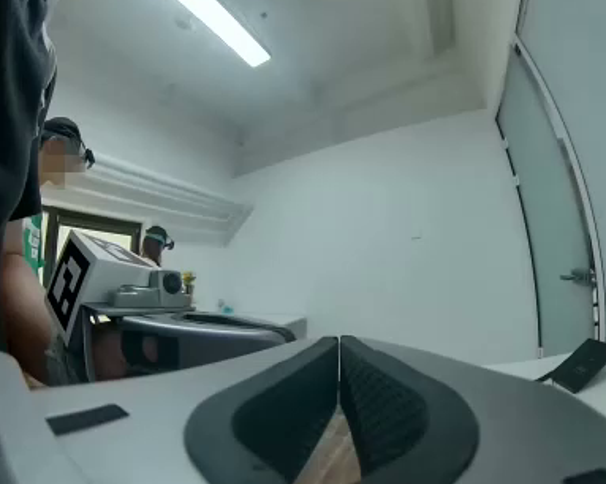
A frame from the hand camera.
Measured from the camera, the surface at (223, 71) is 231.7 cm away.
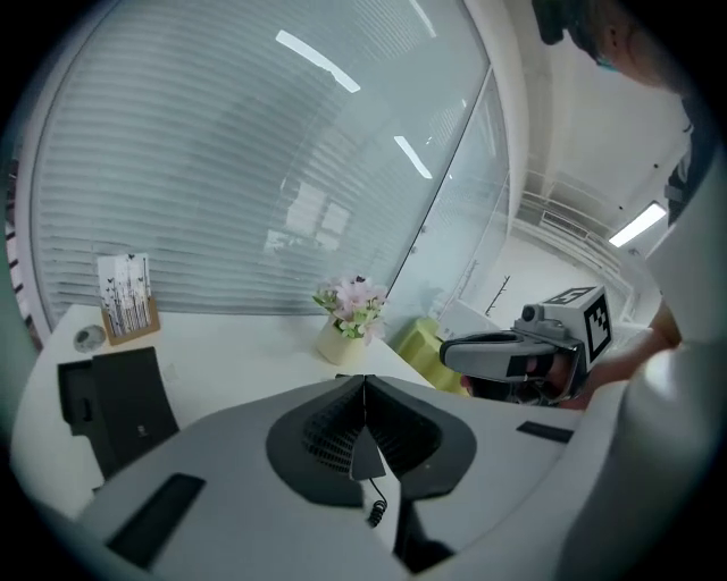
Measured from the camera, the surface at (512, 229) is 283.7 cm away.
